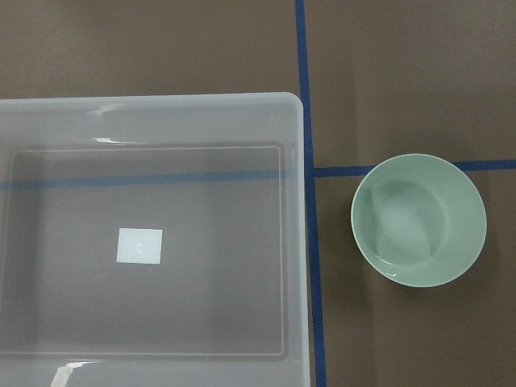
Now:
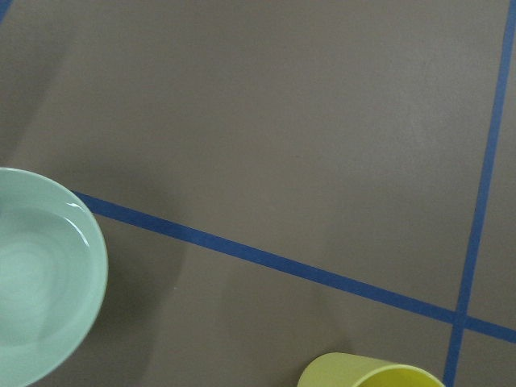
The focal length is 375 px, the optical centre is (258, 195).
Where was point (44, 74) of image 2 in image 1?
[351, 102]
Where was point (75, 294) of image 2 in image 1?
[438, 222]
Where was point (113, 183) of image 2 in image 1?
[424, 150]
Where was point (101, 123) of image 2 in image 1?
[398, 117]
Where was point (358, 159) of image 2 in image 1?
out of view
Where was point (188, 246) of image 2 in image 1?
[488, 170]
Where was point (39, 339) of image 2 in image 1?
[432, 254]
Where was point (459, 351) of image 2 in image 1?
out of view
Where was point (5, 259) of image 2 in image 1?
[388, 216]
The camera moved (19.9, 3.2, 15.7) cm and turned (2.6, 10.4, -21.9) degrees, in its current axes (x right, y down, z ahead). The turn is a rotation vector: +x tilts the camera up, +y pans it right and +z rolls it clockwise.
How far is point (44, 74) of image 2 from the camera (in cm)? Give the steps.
Match in image 1: (351, 102)
Lens distortion: small
With the camera's turn undone = (351, 102) rotated by (-2.6, -10.4, 21.9) degrees = (306, 149)
Disparity in x = 306 - 44 = 262 px
Pixels from centre = 306 - 258 = 48 px
Depth = (focal length * move right - pixels from centre * move ahead) / disparity = (375 * 19.9 - 48 * 15.7) / 262 = (7462.5 - 753.6) / 262 = 6708.9 / 262 = 25.6 cm
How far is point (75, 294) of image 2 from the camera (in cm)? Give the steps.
Match in image 1: (438, 222)
Lens distortion: small
With the camera's turn undone = (438, 222) rotated by (-2.6, -10.4, 21.9) degrees = (338, 286)
Disparity in x = 338 - 75 = 263 px
Pixels from centre = 338 - 258 = 80 px
Depth = (focal length * move right - pixels from centre * move ahead) / disparity = (375 * 19.9 - 80 * 15.7) / 263 = (7462.5 - 1256) / 263 = 6206.5 / 263 = 23.6 cm
